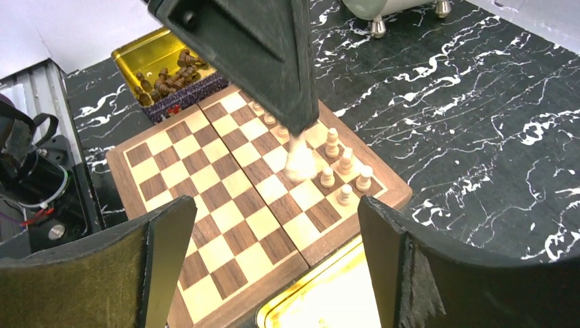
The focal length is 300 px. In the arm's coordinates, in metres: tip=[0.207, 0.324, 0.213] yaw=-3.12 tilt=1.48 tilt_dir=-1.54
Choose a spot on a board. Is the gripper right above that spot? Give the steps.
Board: at (174, 162)
Spot straight below the gripper: (301, 279)
Gap right in the picture ≈ -0.161 m
Gap up in the picture ≈ 0.155 m
Picture right, in the arm's axes = (cos(yaw), sin(yaw)) = (cos(-3.12), sin(-3.12)) = (-1.000, -0.022)
Picture up, in the arm's axes = (-sin(yaw), cos(yaw)) = (0.022, -1.000)
Move = gap right · picture right + gap up · picture up = -0.161 · (-1.000, -0.022) + 0.155 · (0.022, -1.000) = (0.164, -0.151) m
New position = tip + move = (0.207, 0.324) + (0.164, -0.151) = (0.371, 0.173) m
Distance to move = √(0.164² + (-0.151)²) = 0.223 m
Lined up (within 0.02 m)? 0.223 ≥ 0.02, so no
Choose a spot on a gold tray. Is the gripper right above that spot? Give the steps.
Gold tray: at (329, 300)
Spot straight below the gripper: (301, 279)
Gap right in the picture ≈ 0.024 m
Gap up in the picture ≈ -0.014 m
Picture right, in the arm's axes = (cos(yaw), sin(yaw)) = (cos(-3.12), sin(-3.12)) = (-1.000, -0.022)
Picture up, in the arm's axes = (-sin(yaw), cos(yaw)) = (0.022, -1.000)
Move = gap right · picture right + gap up · picture up = 0.024 · (-1.000, -0.022) + (-0.014) · (0.022, -1.000) = (-0.024, 0.013) m
New position = tip + move = (0.207, 0.324) + (-0.024, 0.013) = (0.183, 0.337) m
Distance to move = √((-0.024)² + 0.013²) = 0.027 m
Lined up (within 0.02 m)? 0.027 ≥ 0.02, so no
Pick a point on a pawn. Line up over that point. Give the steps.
Pawn: at (363, 180)
Spot straight below the gripper: (301, 279)
Gap right in the picture ≈ 0.071 m
Gap up in the picture ≈ 0.101 m
Picture right, in the arm's axes = (cos(yaw), sin(yaw)) = (cos(-3.12), sin(-3.12)) = (-1.000, -0.022)
Picture up, in the arm's axes = (-sin(yaw), cos(yaw)) = (0.022, -1.000)
Move = gap right · picture right + gap up · picture up = 0.071 · (-1.000, -0.022) + 0.101 · (0.022, -1.000) = (-0.069, -0.103) m
New position = tip + move = (0.207, 0.324) + (-0.069, -0.103) = (0.138, 0.221) m
Distance to move = √((-0.069)² + (-0.103)²) = 0.124 m
Lined up to begin with (within 0.02 m)? 0.124 ≥ 0.02, so no
